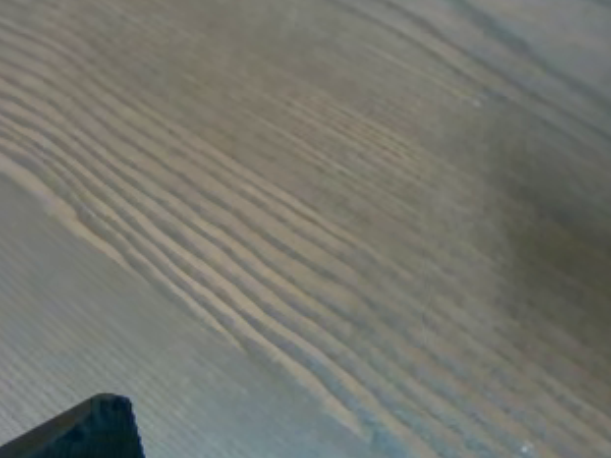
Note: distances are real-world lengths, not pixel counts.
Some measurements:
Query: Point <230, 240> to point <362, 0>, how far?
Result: Roughly 16.9 centimetres.
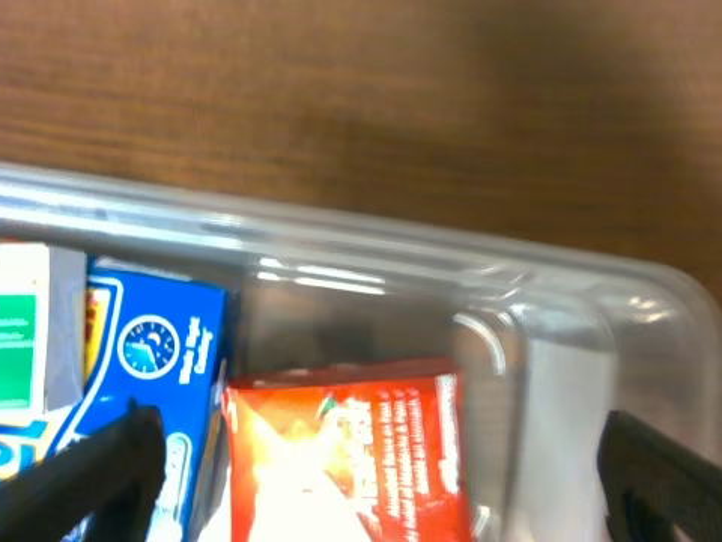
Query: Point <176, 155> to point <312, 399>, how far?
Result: Roughly 11.8 centimetres.
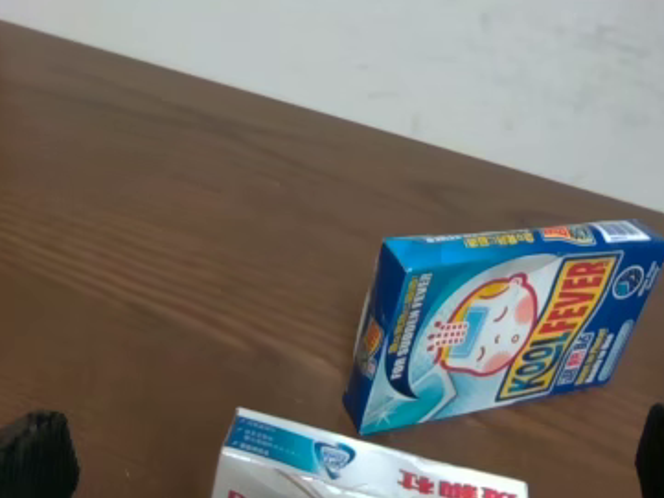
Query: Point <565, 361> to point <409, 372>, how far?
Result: Roughly 10.4 centimetres.
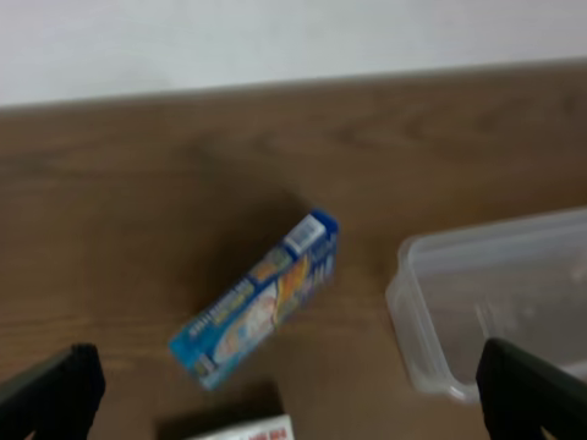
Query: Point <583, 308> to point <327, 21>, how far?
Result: Roughly 43.3 centimetres.
